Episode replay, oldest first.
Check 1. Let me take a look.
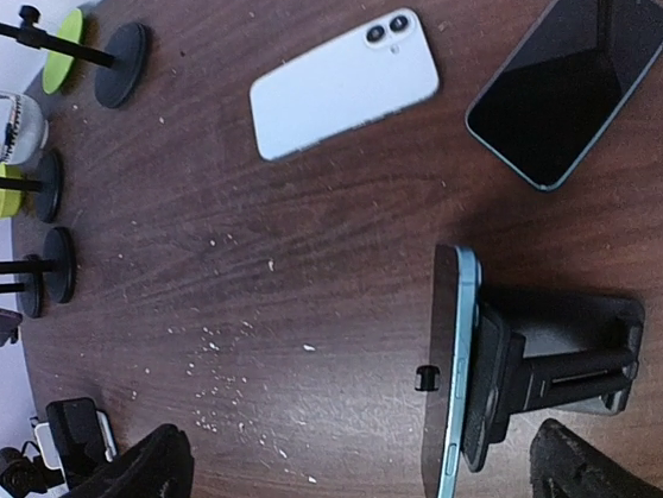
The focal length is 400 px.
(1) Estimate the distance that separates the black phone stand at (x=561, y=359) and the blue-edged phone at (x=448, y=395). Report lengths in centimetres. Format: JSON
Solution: {"result_cm": 5.3}
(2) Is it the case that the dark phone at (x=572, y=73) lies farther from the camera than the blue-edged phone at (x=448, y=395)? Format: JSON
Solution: {"result": true}
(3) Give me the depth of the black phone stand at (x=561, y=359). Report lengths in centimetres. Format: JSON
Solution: {"result_cm": 15.2}
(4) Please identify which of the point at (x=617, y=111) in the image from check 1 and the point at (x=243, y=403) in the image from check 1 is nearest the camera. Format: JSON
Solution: {"result": "point at (x=617, y=111) in the image from check 1"}
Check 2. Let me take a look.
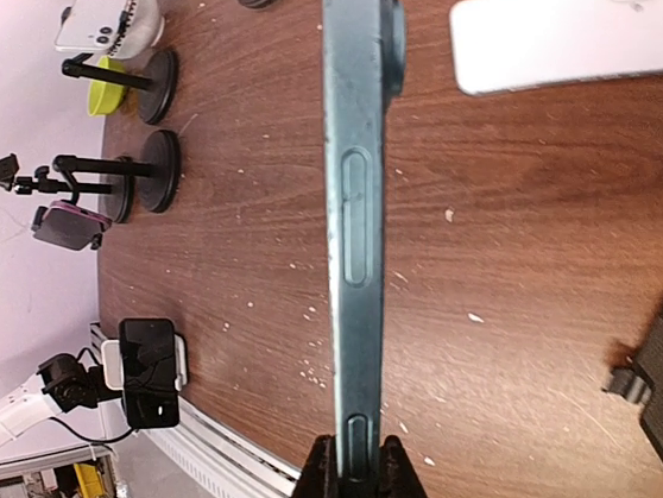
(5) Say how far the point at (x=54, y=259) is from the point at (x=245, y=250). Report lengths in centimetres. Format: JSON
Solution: {"result_cm": 57.8}
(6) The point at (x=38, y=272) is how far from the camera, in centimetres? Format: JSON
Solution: {"result_cm": 67.1}
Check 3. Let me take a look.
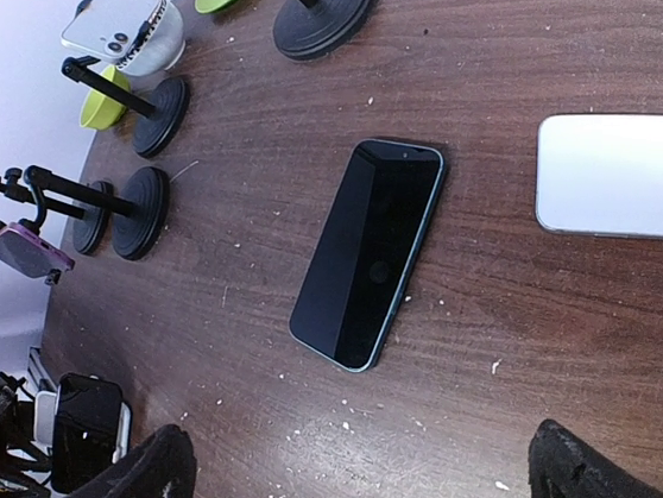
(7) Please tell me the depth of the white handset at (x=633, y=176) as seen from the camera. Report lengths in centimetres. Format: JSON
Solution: {"result_cm": 17.1}
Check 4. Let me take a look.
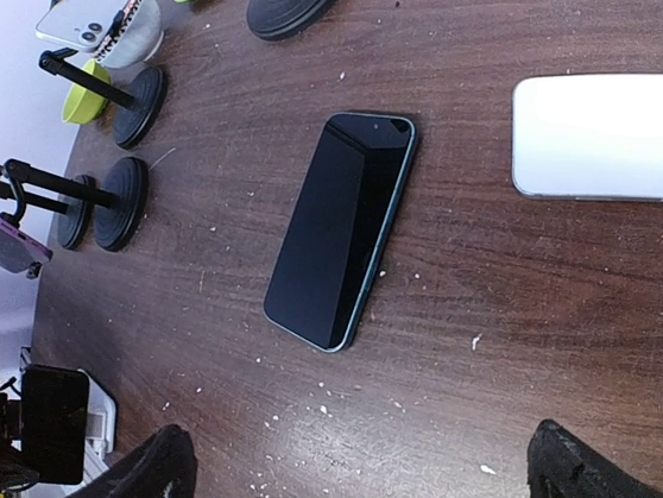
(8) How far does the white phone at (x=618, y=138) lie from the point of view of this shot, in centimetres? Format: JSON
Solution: {"result_cm": 16.1}
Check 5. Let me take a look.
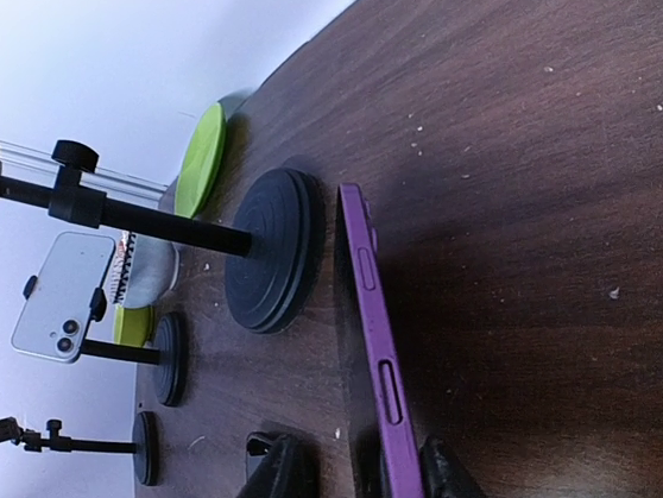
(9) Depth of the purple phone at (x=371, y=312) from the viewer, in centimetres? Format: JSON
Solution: {"result_cm": 10.2}
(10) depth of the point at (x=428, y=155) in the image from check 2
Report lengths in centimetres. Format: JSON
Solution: {"result_cm": 26.0}
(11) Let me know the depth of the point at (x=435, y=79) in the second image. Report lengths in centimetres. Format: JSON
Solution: {"result_cm": 25.3}
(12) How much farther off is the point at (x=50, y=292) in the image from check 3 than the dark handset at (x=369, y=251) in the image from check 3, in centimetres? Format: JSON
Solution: {"result_cm": 34.9}
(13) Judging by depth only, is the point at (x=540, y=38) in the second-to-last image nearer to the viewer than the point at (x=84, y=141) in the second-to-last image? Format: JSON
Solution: {"result": true}
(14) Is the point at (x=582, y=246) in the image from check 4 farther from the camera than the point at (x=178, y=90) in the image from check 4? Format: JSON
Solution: {"result": false}
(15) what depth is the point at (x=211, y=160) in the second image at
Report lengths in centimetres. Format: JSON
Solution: {"result_cm": 42.7}
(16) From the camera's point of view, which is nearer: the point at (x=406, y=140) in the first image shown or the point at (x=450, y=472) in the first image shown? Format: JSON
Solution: {"result": "point at (x=450, y=472) in the first image shown"}
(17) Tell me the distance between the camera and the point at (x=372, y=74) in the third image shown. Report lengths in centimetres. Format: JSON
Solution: {"result_cm": 29.5}
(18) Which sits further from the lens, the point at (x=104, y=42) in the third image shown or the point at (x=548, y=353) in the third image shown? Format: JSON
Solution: {"result": "point at (x=104, y=42) in the third image shown"}
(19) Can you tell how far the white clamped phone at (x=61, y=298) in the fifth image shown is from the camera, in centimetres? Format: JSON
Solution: {"result_cm": 31.4}
